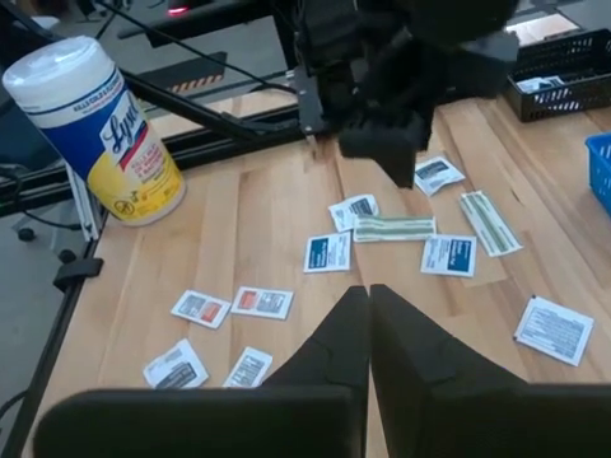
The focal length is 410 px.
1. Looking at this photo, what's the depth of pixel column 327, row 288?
About 16.5 in
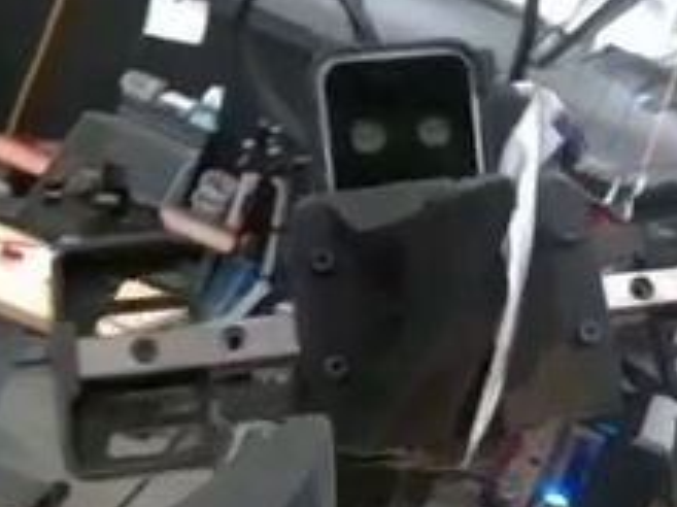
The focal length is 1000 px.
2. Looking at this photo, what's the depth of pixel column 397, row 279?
About 8.5 in
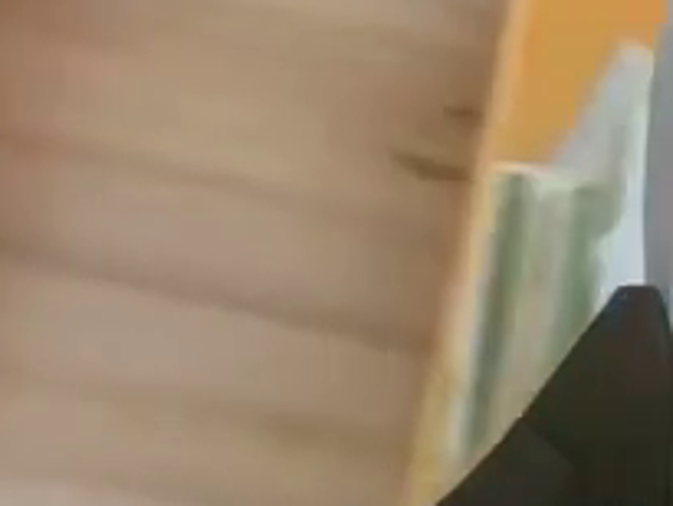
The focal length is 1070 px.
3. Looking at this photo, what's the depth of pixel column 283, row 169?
About 11.9 in
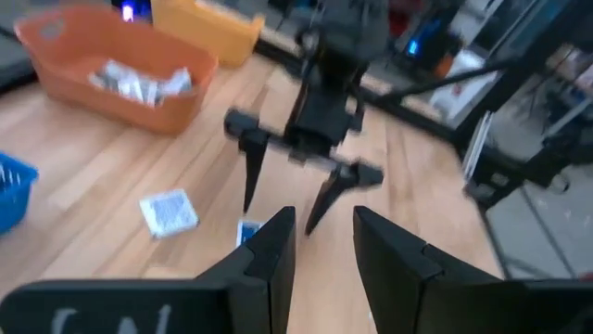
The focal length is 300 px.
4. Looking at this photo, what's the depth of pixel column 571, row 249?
About 94.8 in
